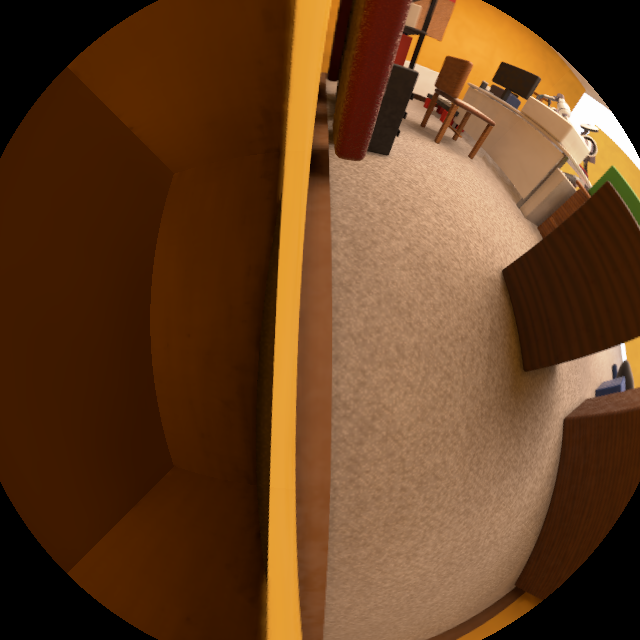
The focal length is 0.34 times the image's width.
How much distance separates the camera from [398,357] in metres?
0.57

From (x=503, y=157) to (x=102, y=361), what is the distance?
2.46 m

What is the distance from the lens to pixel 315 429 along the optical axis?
383 mm

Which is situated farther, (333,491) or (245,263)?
(333,491)

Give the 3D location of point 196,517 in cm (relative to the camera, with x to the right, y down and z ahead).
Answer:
(-12.3, 19.7, 12.5)

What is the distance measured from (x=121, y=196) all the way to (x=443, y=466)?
811 millimetres

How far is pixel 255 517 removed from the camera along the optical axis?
35.5 centimetres

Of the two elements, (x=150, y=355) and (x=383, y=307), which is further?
(x=383, y=307)

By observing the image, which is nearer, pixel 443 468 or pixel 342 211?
pixel 443 468

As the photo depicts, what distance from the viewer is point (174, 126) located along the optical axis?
0.08 m

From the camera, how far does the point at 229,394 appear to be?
289mm

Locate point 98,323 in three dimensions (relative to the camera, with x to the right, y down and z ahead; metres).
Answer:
(-0.109, 0.002, 0.066)

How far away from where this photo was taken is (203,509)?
144 mm

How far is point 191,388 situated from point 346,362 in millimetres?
427

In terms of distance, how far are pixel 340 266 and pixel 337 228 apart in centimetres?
15.8

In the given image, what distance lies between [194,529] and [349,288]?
2.049 ft

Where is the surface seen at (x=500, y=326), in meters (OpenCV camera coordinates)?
(0.719, 0.026, 0.651)

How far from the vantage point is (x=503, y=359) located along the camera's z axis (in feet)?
1.99

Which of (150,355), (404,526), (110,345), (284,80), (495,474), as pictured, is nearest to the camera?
(110,345)

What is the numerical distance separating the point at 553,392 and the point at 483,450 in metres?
0.64

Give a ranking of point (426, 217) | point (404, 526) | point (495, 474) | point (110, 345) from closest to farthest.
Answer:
1. point (110, 345)
2. point (404, 526)
3. point (495, 474)
4. point (426, 217)

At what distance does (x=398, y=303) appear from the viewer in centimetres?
62.4

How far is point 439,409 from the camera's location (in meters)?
0.53
